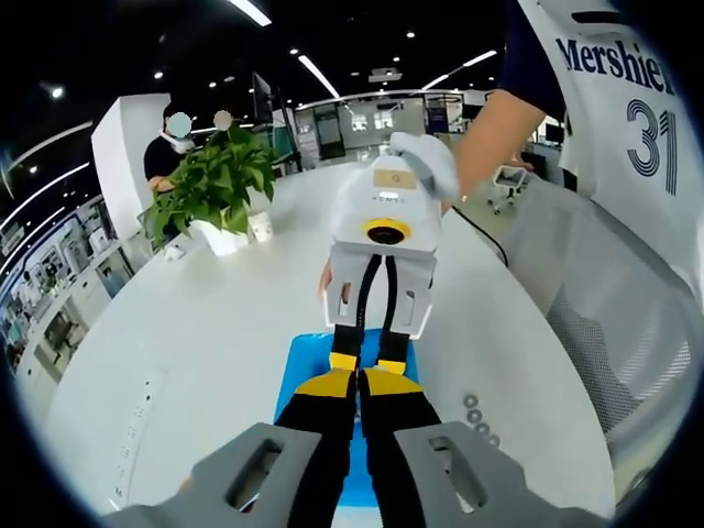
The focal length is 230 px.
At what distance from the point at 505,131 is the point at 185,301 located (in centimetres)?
64.5

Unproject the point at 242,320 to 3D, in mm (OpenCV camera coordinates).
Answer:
(-186, 88, 345)

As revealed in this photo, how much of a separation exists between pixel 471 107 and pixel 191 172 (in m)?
5.144

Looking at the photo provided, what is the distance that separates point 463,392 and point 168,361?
1.423ft

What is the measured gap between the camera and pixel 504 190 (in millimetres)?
2389

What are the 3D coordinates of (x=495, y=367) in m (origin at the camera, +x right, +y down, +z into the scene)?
(0.157, 0.113, 0.209)

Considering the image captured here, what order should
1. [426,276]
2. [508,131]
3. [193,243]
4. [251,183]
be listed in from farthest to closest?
[193,243]
[251,183]
[508,131]
[426,276]

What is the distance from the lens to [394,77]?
402.3 cm

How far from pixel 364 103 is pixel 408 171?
5.861 m

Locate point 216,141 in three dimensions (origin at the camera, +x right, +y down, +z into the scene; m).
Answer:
(-0.350, -0.316, 0.446)

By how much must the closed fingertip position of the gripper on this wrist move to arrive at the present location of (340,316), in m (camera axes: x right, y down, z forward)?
(-0.015, -0.021, 0.060)

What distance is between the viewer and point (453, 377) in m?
0.215

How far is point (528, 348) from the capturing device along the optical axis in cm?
21.4

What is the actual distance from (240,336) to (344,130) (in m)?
5.696

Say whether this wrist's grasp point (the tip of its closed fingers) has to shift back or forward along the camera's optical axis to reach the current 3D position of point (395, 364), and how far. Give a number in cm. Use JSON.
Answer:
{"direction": "forward", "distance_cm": 4.4}

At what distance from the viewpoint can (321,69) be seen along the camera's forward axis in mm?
3443

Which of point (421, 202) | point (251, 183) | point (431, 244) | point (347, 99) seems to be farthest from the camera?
point (347, 99)

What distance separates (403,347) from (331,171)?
1.452 m

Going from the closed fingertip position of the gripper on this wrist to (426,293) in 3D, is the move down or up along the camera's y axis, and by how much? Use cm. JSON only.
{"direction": "up", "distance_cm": 3.8}

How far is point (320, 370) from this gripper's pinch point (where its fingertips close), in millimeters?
154

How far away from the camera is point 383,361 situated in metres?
0.161

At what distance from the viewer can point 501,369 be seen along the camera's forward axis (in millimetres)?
206

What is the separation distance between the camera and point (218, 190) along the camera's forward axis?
453mm

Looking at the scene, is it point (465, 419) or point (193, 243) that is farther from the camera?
point (193, 243)

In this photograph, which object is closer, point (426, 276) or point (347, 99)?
point (426, 276)

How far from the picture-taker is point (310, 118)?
4.819 m

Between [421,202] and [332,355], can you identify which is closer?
[421,202]
